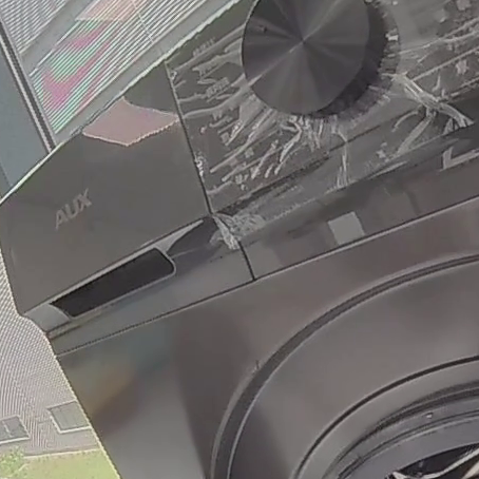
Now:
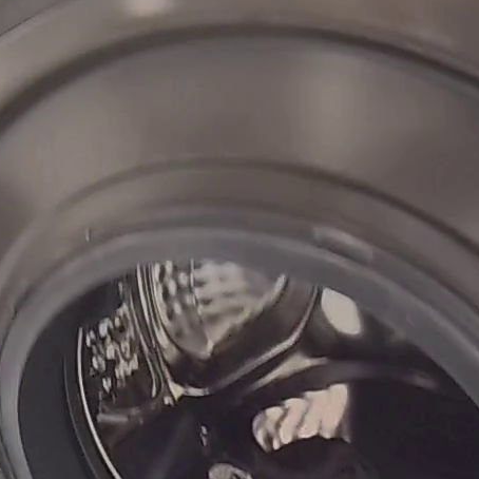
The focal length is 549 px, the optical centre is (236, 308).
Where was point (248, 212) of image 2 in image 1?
out of view
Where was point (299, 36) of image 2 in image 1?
out of view
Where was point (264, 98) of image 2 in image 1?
out of view
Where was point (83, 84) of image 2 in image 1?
[427, 289]
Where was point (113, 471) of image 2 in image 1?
out of view
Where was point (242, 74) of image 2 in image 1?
out of view
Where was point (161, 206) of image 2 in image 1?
out of view
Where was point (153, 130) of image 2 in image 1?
out of view
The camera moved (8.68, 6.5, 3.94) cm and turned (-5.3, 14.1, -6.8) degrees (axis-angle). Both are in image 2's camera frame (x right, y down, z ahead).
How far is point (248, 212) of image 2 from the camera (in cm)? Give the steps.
Same point in image 1: out of view, so can't triangulate
Depth ≈ 20.0 cm
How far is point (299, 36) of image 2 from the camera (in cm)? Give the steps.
Same point in image 1: out of view, so can't triangulate
Depth ≈ 16.6 cm
